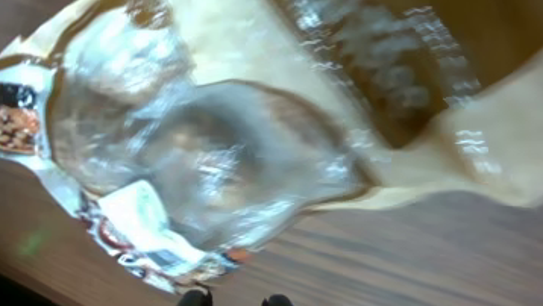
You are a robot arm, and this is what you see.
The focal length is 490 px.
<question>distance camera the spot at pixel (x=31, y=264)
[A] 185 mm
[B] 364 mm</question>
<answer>B</answer>
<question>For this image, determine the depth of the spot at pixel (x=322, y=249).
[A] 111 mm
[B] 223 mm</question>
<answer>B</answer>
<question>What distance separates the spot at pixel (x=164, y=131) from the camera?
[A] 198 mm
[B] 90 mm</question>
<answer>A</answer>
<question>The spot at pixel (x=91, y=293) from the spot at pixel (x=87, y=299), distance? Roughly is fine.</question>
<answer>13 mm</answer>
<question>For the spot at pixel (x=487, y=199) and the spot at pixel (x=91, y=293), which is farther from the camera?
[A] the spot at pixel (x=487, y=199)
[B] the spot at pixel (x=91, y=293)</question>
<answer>B</answer>
